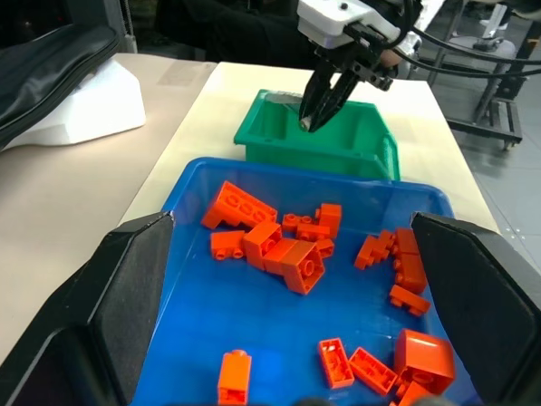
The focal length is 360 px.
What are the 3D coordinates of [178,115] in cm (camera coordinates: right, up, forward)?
(-13.3, 12.6, 51.2)

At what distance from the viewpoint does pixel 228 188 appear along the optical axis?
13.15 inches

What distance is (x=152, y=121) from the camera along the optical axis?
494mm

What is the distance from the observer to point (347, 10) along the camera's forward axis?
275 millimetres

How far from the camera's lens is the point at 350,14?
0.273 m

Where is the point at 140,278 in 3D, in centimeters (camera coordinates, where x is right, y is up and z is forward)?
(-2.8, -1.6, 7.5)

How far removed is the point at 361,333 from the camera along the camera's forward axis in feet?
0.871

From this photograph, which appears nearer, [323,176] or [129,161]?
[323,176]

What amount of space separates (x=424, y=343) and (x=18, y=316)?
291 mm

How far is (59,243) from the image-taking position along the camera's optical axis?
316 millimetres

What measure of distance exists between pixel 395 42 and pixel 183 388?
11.72 inches

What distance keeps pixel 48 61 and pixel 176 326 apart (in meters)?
0.316

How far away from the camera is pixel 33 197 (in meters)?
0.362

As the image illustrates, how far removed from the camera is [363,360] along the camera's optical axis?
243 mm

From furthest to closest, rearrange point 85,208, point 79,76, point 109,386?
point 79,76, point 85,208, point 109,386

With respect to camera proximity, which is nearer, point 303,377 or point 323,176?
point 303,377

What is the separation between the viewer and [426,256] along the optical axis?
94mm

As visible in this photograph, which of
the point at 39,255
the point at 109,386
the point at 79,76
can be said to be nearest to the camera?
the point at 109,386

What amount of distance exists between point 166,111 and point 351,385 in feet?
1.426

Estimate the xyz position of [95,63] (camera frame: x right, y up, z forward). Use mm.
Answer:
(-213, 170, 429)

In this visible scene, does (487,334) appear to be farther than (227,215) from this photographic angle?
No

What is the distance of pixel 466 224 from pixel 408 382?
190mm

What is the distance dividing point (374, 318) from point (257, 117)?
231 millimetres
